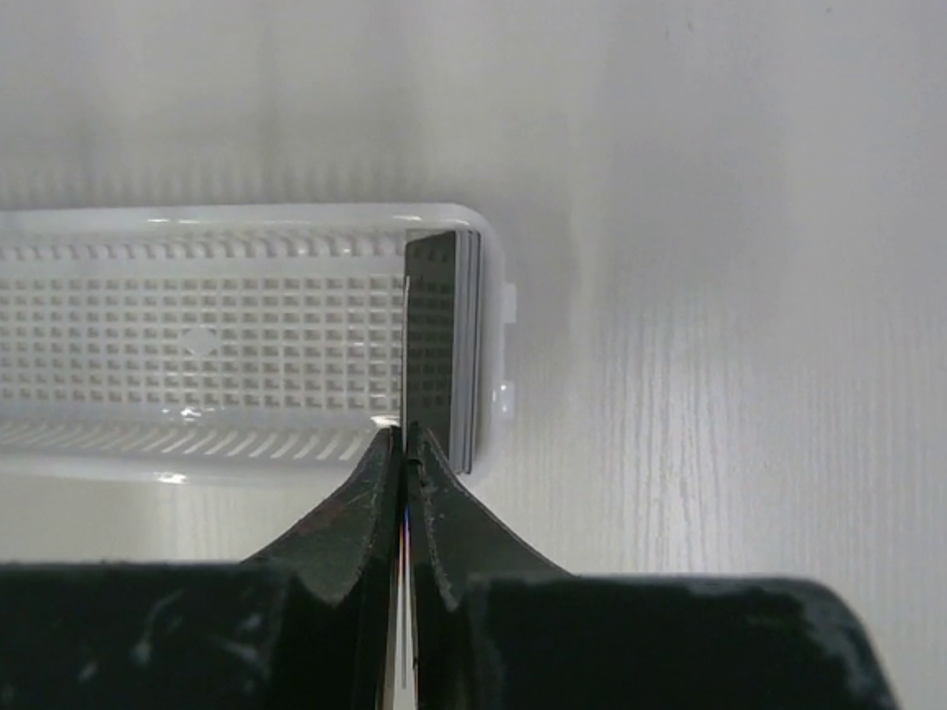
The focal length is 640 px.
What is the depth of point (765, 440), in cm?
25.7
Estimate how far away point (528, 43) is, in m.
0.259
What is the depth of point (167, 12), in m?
0.279
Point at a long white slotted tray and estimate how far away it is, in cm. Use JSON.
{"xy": [177, 345], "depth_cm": 28.7}
